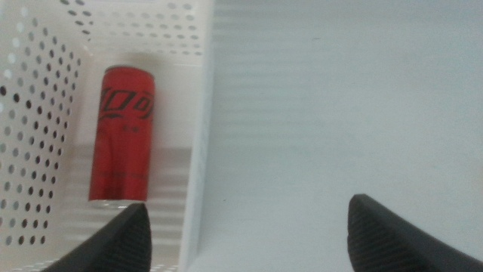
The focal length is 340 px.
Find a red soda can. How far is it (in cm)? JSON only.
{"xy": [121, 136], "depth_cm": 33.3}
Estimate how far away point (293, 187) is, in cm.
39.0
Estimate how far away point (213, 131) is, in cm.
41.3
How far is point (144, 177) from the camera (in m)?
0.35
